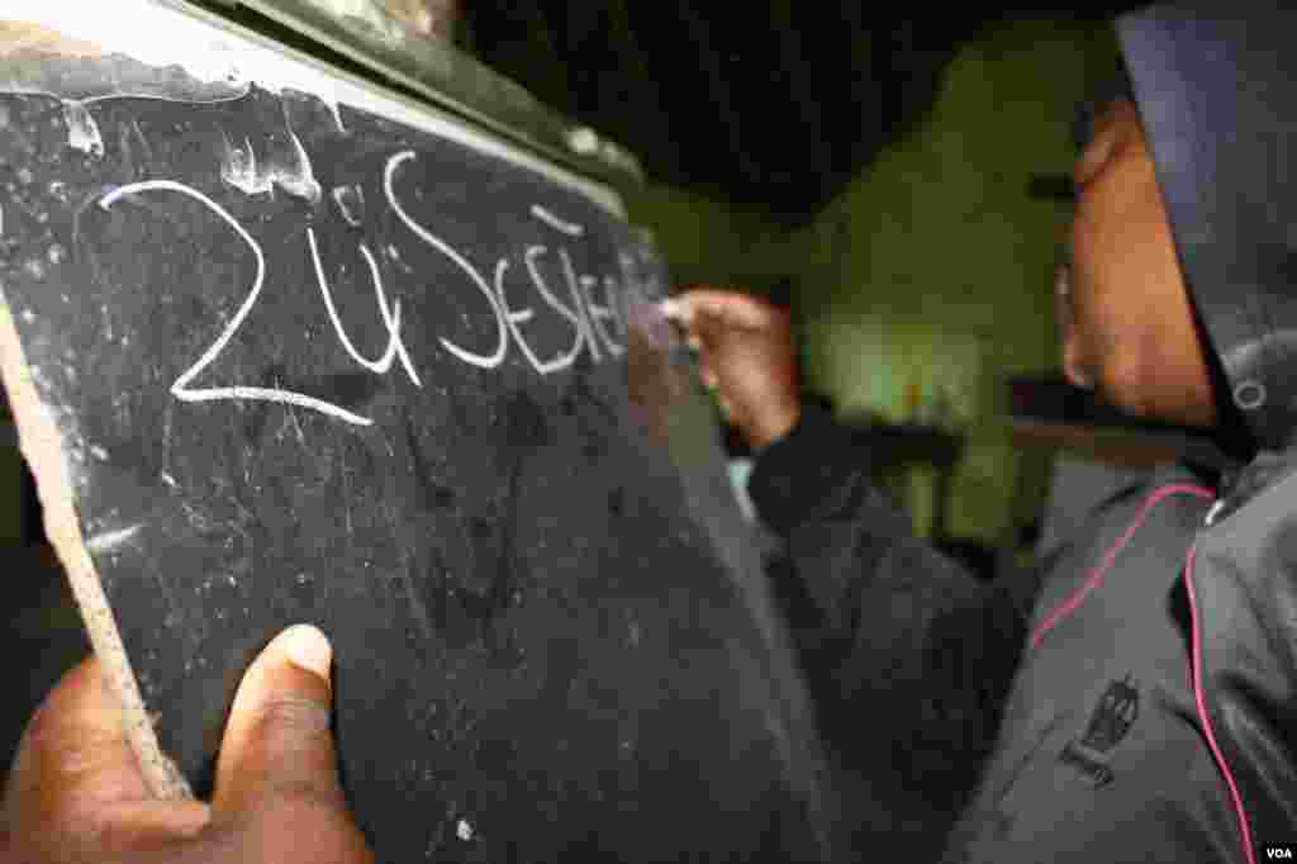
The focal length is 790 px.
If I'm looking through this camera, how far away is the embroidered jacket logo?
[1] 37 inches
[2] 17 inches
[2]
